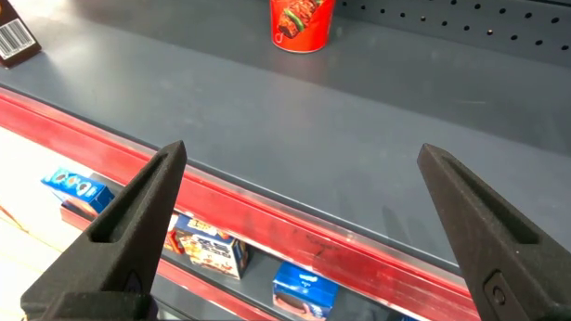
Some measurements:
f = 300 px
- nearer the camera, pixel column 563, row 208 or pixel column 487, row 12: pixel column 563, row 208
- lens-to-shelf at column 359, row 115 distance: 11.0 inches
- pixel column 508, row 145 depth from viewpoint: 10.3 inches
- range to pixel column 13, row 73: 11.7 inches
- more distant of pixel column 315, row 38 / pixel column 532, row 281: pixel column 315, row 38
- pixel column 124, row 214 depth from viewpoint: 3.3 inches
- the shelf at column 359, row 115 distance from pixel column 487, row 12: 8.9 inches
